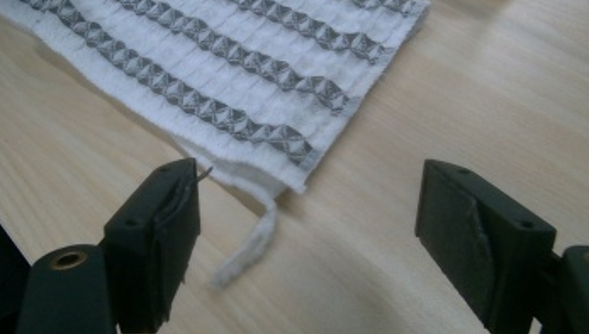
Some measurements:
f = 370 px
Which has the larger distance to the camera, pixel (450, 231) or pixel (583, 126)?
pixel (583, 126)
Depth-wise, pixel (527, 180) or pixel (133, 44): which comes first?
pixel (527, 180)
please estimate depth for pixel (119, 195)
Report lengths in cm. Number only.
14.9
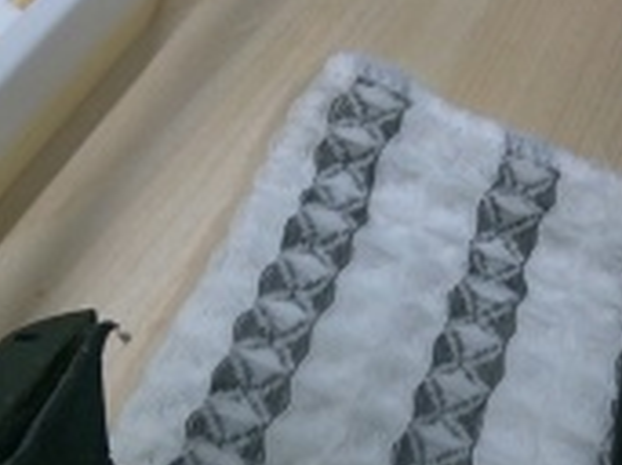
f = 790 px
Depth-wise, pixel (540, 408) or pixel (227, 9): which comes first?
pixel (540, 408)
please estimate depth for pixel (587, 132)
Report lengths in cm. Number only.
18.1
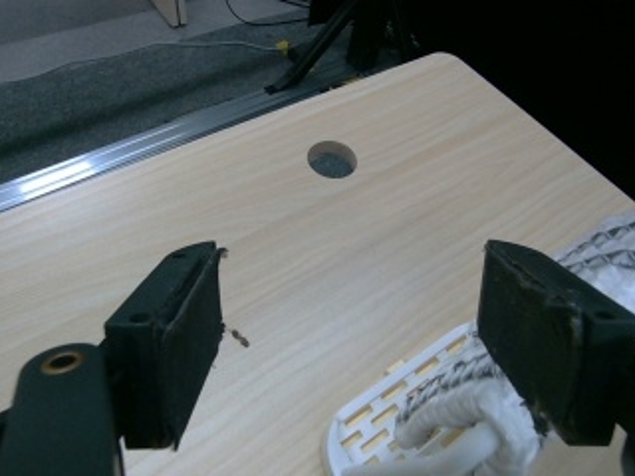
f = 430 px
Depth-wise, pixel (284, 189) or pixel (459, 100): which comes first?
pixel (284, 189)
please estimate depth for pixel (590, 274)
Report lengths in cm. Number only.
15.6
